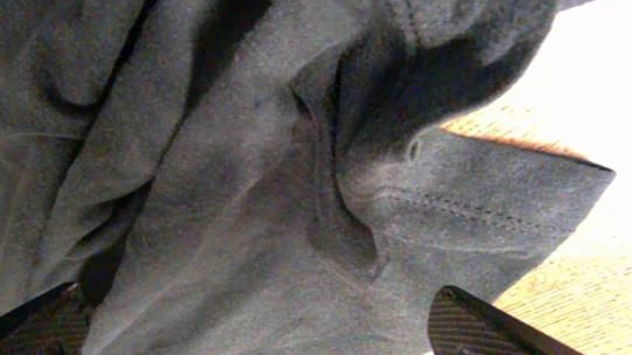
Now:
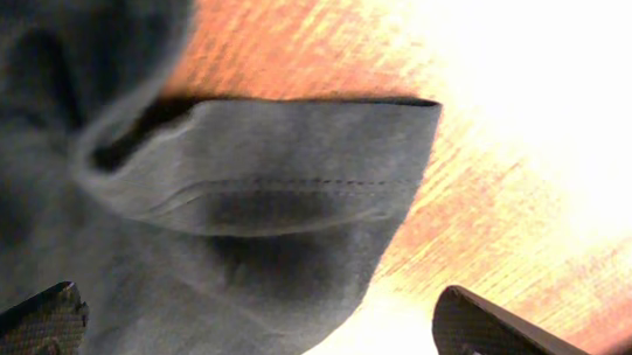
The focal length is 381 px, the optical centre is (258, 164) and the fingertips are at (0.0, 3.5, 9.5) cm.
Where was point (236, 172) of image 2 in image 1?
[415, 184]
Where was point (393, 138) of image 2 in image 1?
[563, 189]
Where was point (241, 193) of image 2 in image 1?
[412, 202]
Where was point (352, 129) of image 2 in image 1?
[525, 173]
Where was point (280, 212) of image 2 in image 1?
[441, 227]
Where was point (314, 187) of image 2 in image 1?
[475, 214]
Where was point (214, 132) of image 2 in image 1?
[414, 148]
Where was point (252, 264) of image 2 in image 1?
[397, 265]
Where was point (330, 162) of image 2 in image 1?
[496, 196]
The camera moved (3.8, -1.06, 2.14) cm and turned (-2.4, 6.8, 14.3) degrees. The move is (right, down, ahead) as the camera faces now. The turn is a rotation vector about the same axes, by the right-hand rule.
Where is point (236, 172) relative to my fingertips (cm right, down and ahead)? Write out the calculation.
Same point in image 1: (415, 184)
Lens distortion: small
Without the rotation = (415, 184) rotated by (2.4, -6.8, -14.3) degrees = (363, 135)
Disparity in x = 363 - 236 = 127 px
Pixels from centre = 363 - 258 = 105 px
Depth = (focal length * move right - pixels from centre * move ahead) / disparity = (381 * 3.8 - 105 * 2.14) / 127 = (1447.8 - 224.7) / 127 = 1223.1 / 127 = 9.6 cm
Right of the camera = (x - centre x) * depth / focal length = (236 - 258) * 9.6 / 381 = -0.6 cm
Down from the camera = (y - centre y) * depth / focal length = (172 - 164) * 9.6 / 381 = 0.2 cm
From the fingertips = (right, down, depth) - fingertips = (-0.6, 0.2, 9.6) - (0.0, 3.5, 9.5) = (-0.6, -3.3, 0.1) cm
Between the fingers? no
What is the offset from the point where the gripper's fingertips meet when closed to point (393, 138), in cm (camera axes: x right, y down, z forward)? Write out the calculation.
Same point in image 1: (563, 189)
Lens distortion: small
Without the rotation = (563, 189) rotated by (2.4, -6.8, -14.3) degrees = (491, 107)
Disparity in x = 491 - 393 = 98 px
Pixels from centre = 491 - 258 = 233 px
Depth = (focal length * move right - pixels from centre * move ahead) / disparity = (381 * 3.8 - 233 * 2.14) / 98 = (1447.8 - 498.62) / 98 = 949.18 / 98 = 9.7 cm
Right of the camera = (x - centre x) * depth / focal length = (393 - 258) * 9.7 / 381 = 3.4 cm
Down from the camera = (y - centre y) * depth / focal length = (138 - 164) * 9.7 / 381 = -0.7 cm
From the fingertips = (right, down, depth) - fingertips = (3.4, -0.7, 9.7) - (0.0, 3.5, 9.5) = (3.4, -4.2, 0.2) cm
Between the fingers? no
